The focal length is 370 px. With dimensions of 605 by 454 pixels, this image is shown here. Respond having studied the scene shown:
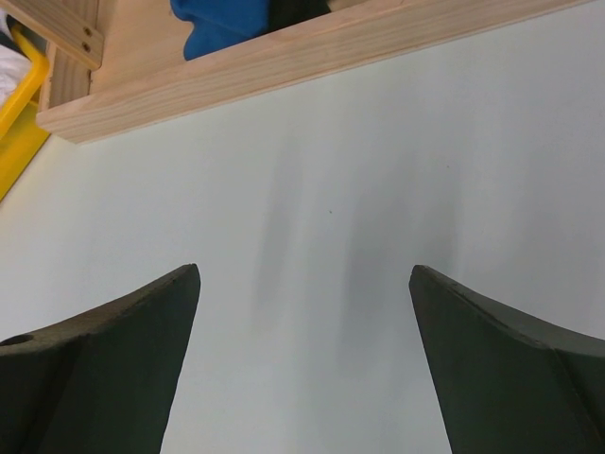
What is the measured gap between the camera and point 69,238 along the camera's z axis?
0.41 metres

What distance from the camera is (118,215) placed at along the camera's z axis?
39.6 centimetres

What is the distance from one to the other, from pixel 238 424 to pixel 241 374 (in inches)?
1.54

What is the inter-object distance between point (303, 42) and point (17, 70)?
1.088 ft

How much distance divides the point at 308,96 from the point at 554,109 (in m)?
0.20

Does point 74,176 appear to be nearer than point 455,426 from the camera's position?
No

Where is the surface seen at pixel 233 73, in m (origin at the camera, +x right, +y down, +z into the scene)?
(-0.066, -0.142, 0.334)

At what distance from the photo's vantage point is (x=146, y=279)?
1.197 ft

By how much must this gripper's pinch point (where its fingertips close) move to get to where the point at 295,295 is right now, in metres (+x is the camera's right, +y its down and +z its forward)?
(-0.008, 0.038, 0.157)

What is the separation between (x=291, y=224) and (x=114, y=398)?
242 millimetres

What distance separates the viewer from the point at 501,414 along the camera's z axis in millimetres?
82

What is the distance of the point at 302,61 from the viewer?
1.065 feet

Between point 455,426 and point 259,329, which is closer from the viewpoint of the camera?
point 455,426

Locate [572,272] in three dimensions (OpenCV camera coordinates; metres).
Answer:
(0.176, 0.029, 0.242)

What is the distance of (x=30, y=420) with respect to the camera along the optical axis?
63mm

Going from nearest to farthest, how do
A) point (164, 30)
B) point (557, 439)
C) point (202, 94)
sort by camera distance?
point (557, 439), point (202, 94), point (164, 30)

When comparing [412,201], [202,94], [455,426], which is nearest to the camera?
[455,426]

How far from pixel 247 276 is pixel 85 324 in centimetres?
24.2

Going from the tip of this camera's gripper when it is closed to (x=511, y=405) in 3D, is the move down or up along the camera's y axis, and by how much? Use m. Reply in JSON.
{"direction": "down", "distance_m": 0.021}

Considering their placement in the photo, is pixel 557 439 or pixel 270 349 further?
pixel 270 349

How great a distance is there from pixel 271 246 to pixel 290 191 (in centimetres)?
5.1

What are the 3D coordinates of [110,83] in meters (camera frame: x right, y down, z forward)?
(-0.236, -0.174, 0.439)

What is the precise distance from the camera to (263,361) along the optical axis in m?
0.30

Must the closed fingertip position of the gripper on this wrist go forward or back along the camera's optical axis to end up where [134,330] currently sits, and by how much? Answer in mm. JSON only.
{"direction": "back", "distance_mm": 54}

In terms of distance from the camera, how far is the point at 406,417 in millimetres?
259

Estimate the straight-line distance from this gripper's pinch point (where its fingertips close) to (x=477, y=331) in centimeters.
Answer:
7.3

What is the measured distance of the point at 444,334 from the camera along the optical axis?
115 millimetres
